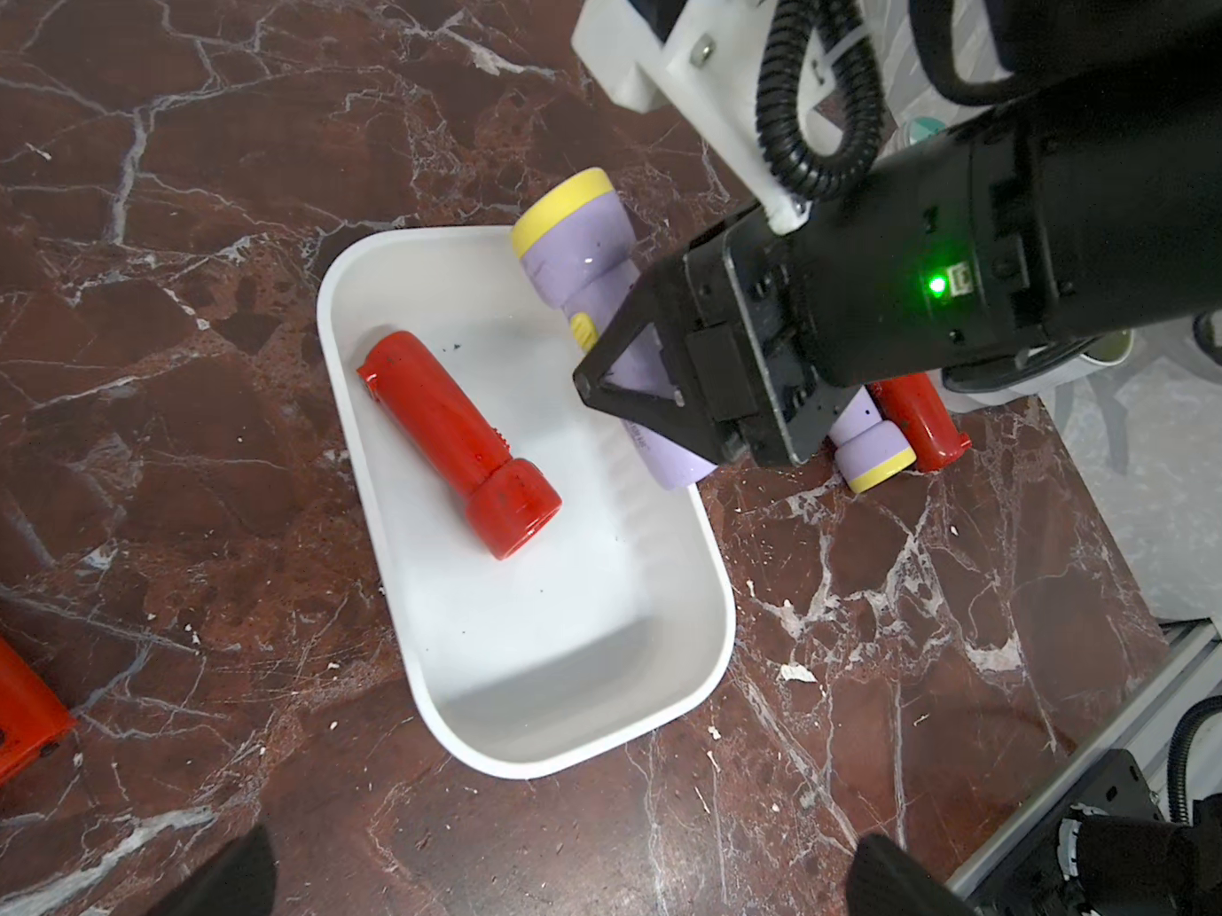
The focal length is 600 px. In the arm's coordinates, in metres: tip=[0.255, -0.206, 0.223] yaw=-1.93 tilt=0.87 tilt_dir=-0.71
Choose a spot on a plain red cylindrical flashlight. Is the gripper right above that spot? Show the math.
Plain red cylindrical flashlight: pixel (512, 499)
Going straight down, the gripper lands at: (392, 789)
Gap right in the image ≈ 0.042 m
Gap up in the image ≈ 0.126 m
Image right, in the arm's axes = (cos(yaw), sin(yaw)) = (cos(-1.93), sin(-1.93)) = (-0.352, -0.936)
Image up, in the arm's axes = (-sin(yaw), cos(yaw)) = (0.936, -0.352)
Move = gap right × image right + gap up × image up = 0.042 × (-0.352, -0.936) + 0.126 × (0.936, -0.352) = (0.103, -0.084) m
Target = tip + move = (0.255, -0.206) + (0.103, -0.084) = (0.358, -0.290) m
Length of the move = √(0.103² + (-0.084)²) = 0.133 m
Lined up (within 0.02 m)? 0.133 ≥ 0.02, so no
